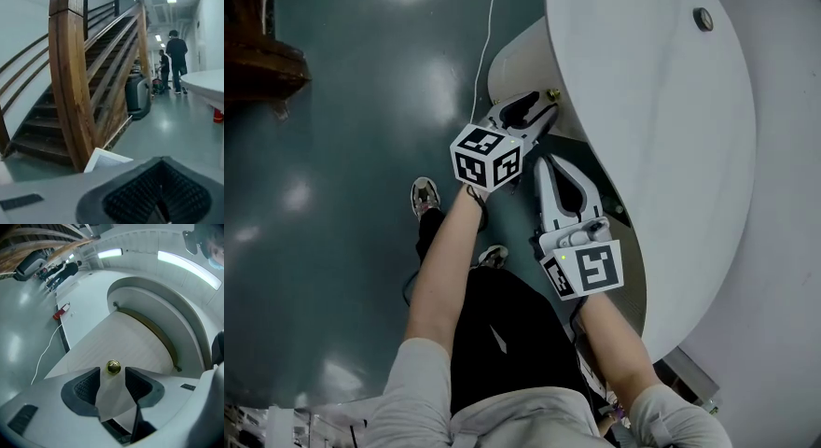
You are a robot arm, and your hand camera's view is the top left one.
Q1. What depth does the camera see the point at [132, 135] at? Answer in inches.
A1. 63.0 inches

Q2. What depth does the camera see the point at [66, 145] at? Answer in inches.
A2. 52.6 inches

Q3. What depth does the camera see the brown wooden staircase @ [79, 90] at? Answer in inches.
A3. 31.5 inches

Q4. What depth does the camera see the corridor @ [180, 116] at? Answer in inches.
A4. 71.1 inches

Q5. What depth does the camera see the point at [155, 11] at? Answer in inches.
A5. 106.0 inches

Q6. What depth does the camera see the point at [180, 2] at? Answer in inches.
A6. 80.7 inches

